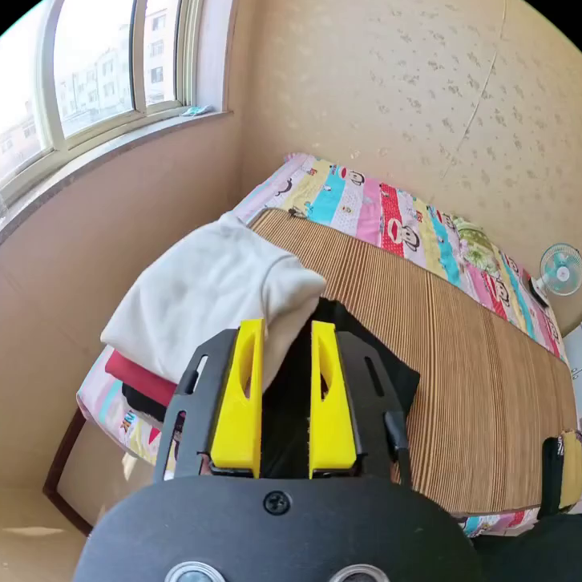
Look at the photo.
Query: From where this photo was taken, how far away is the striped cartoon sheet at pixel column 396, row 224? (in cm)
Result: 88
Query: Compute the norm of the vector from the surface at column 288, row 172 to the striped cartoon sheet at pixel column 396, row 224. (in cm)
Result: 53
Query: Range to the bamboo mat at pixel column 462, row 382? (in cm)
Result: 48
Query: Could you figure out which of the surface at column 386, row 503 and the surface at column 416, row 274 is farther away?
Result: surface at column 416, row 274
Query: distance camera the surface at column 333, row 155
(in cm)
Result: 115
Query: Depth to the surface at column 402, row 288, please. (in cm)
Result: 64
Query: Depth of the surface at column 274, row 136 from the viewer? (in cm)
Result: 118
